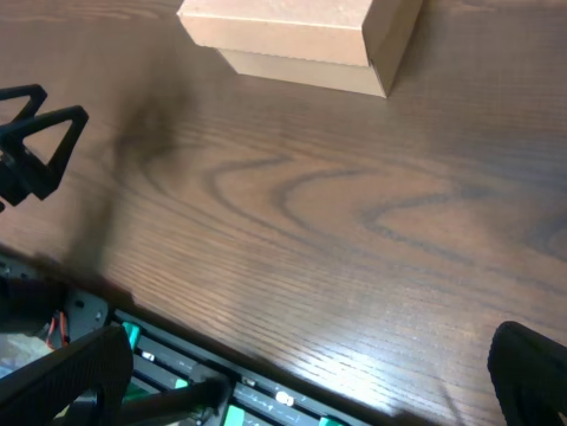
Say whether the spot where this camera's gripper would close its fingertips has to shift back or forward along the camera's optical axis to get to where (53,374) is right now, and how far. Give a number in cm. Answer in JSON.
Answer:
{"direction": "back", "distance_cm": 2.3}

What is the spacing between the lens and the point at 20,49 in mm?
714

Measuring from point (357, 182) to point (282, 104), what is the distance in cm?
13.2

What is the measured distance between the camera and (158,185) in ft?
1.576

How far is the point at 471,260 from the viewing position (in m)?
0.308

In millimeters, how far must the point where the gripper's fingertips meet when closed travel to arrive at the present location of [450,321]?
252

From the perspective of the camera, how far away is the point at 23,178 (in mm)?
341

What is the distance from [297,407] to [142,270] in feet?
0.792

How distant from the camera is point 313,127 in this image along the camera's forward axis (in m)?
0.406

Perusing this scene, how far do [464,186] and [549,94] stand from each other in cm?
10.6

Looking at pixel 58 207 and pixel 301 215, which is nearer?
pixel 301 215

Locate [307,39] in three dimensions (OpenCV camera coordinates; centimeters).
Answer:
(2.1, -14.6, 32.1)

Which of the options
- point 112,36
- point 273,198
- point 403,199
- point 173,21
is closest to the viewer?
point 403,199

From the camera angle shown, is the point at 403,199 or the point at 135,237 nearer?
the point at 403,199

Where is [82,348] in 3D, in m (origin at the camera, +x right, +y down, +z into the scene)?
(-0.041, 0.027, 0.080)

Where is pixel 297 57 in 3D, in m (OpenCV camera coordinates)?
(0.013, -0.142, 0.349)

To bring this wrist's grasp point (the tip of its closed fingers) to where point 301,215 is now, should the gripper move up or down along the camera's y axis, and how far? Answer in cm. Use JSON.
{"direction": "up", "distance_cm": 3.1}

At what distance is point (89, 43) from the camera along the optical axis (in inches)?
24.63

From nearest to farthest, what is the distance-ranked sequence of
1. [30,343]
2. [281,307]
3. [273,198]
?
[281,307]
[273,198]
[30,343]

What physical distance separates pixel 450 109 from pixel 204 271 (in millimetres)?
297

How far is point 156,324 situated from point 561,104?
1.468ft

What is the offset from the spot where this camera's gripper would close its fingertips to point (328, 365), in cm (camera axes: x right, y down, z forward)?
(3.5, 10.0, 24.3)

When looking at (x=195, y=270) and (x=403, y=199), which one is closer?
(x=403, y=199)

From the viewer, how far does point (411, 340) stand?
31.3cm

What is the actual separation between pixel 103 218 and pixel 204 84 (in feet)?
0.709

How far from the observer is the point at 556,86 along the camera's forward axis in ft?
1.023

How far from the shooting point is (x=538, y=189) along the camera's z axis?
29.9 cm
